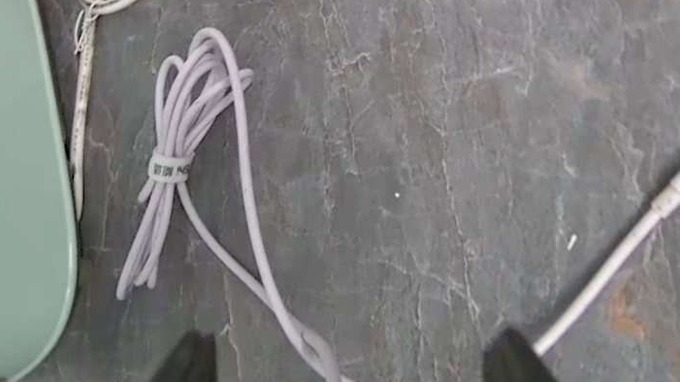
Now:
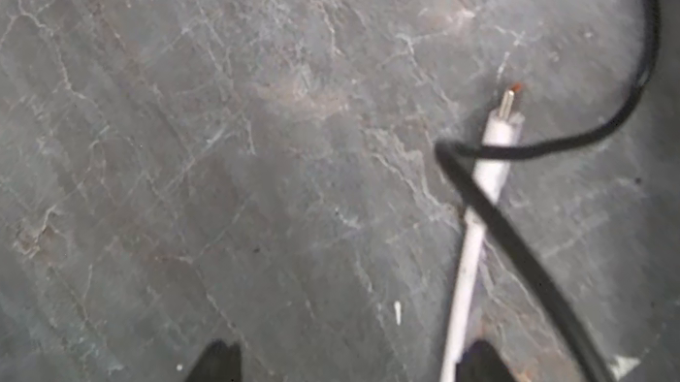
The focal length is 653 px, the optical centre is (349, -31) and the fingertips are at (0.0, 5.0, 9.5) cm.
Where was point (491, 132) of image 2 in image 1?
out of view
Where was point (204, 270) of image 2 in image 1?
[449, 144]
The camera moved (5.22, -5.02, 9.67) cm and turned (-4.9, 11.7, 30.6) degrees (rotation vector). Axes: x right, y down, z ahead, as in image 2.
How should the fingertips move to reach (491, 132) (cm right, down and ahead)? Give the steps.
Match in image 1: out of view, so can't triangulate
Estimated depth: about 15.3 cm
Right of the camera: about 3.3 cm
Down from the camera: about 3.6 cm
From the fingertips = (right, down, depth) - fingertips = (3.3, 3.6, 15.3) - (0.0, 5.0, 9.5) = (3.3, -1.4, 5.8) cm
If I closed now, would that point be between the fingertips? no
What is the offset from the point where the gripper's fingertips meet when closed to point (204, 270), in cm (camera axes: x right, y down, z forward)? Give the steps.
Match in image 1: (449, 144)
Lens distortion: small
Without the rotation = (449, 144) rotated by (4.9, -11.7, -30.6) degrees = (378, 47)
Parallax in y = 47 - 270 = -223 px
Pixels from centre = 47 - (-31) = 78 px
Depth = (focal length * move down - pixels from centre * move ahead) / parallax = (653 * (-5.02) - 78 * 9.67) / (-223) = (-3278.06 - 754.26) / (-223) = -4032.32 / (-223) = 18.1 cm
Right of the camera: about -4.0 cm
Down from the camera: about 7.8 cm
From the fingertips = (right, down, depth) - fingertips = (-4.0, 7.8, 18.1) - (0.0, 5.0, 9.5) = (-4.0, 2.8, 8.6) cm
If I closed now, would that point be between the fingertips? no
